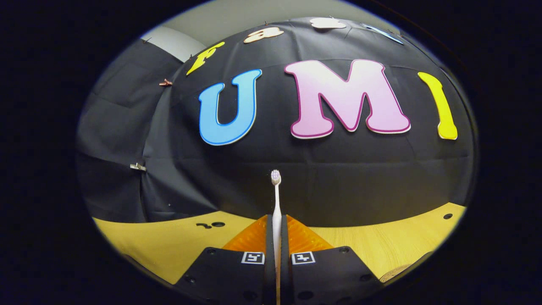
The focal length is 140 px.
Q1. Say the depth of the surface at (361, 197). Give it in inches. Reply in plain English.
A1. Maybe 12.2 inches.

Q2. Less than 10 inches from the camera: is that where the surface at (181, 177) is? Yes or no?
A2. no

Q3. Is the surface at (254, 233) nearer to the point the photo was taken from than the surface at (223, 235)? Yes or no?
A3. yes

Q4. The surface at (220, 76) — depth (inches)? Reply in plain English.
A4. It's 19.4 inches away.

